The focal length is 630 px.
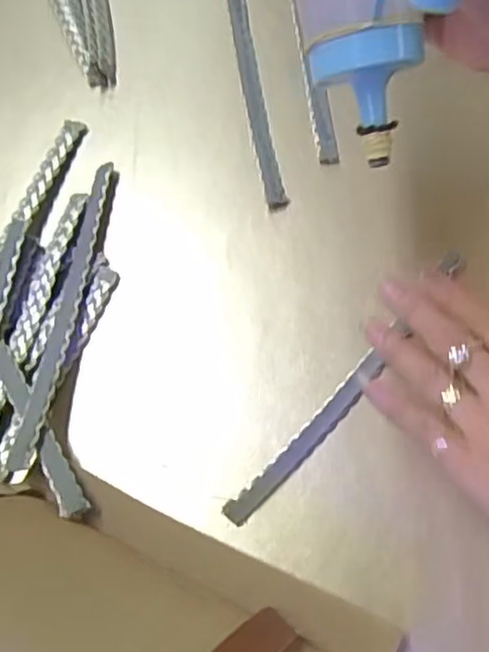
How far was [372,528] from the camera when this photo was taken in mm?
308

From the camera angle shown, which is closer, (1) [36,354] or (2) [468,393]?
(2) [468,393]

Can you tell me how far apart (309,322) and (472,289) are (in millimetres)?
112

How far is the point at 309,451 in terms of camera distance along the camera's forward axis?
0.33m

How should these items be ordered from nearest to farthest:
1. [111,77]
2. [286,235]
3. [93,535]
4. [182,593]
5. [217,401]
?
[182,593] → [93,535] → [217,401] → [286,235] → [111,77]

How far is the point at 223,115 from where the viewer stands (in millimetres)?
441

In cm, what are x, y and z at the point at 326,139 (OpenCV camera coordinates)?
(5.0, -11.0, 39.2)

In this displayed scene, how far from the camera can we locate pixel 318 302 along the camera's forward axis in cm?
36.0

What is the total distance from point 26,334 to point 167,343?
0.262 feet

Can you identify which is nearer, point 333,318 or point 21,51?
point 333,318

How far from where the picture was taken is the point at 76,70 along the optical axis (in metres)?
0.44

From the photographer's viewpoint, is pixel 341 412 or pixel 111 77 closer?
pixel 341 412

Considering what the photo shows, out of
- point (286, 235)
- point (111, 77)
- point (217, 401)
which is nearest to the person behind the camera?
point (217, 401)

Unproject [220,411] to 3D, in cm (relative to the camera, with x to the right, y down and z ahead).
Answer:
(-1.3, 4.7, 34.1)

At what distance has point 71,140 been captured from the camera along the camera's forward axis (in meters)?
0.41

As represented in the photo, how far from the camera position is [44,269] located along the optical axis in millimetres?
378

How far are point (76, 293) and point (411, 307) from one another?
0.19 metres

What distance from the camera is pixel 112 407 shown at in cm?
35.0

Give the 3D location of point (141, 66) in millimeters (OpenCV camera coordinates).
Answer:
(-66, -168, 444)

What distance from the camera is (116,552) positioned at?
0.968 feet

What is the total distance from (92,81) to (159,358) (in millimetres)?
194

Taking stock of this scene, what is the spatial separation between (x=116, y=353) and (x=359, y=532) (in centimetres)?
16.6

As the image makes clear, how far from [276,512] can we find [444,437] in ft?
0.32
